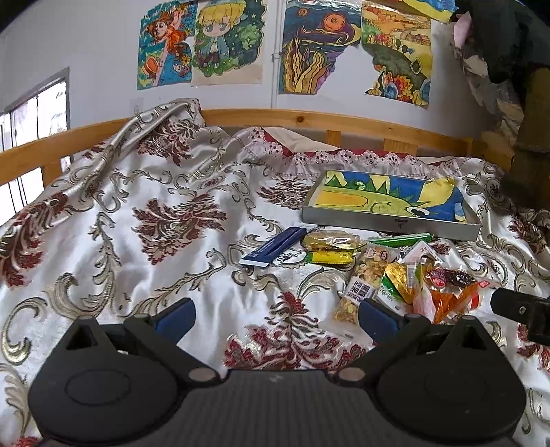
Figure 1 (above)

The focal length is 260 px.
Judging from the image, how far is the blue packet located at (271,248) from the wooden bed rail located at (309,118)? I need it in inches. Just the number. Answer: 21.1
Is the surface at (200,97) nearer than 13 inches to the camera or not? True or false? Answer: False
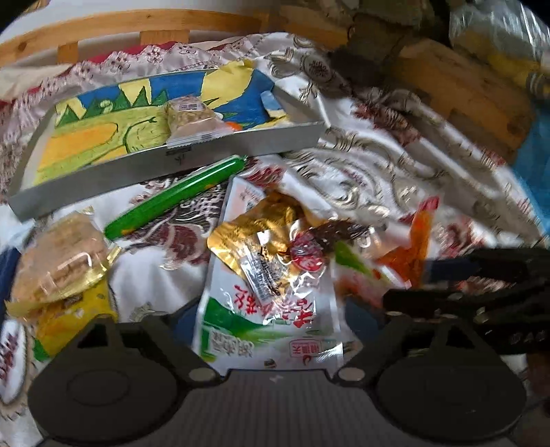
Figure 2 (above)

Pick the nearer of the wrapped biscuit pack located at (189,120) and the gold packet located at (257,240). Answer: gold packet
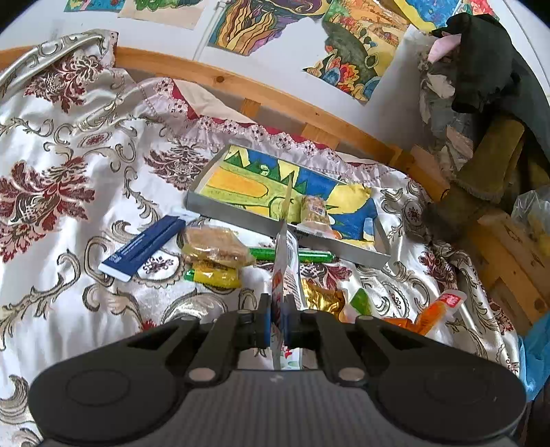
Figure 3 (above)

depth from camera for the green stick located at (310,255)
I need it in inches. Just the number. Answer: 14.7
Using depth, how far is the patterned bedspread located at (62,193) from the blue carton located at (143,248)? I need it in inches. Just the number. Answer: 5.2
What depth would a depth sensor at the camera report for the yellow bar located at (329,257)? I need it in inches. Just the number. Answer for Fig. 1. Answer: 12.7
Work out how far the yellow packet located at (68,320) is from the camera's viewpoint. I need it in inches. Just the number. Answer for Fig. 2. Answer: 3.7
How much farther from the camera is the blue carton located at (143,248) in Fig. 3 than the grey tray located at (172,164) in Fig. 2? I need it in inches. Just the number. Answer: 2.1
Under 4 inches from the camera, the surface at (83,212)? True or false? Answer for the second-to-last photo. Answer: False
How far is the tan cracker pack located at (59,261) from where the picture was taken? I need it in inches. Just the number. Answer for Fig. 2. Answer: 4.3
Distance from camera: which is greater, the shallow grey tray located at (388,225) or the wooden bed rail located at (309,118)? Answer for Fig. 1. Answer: wooden bed rail
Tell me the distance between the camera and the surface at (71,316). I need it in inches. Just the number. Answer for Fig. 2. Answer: 3.8
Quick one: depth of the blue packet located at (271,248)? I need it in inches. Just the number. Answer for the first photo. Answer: 14.6
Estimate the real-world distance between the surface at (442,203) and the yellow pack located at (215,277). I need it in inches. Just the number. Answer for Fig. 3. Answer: 18.4
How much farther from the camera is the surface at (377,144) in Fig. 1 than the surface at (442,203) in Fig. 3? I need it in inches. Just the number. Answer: 11.1
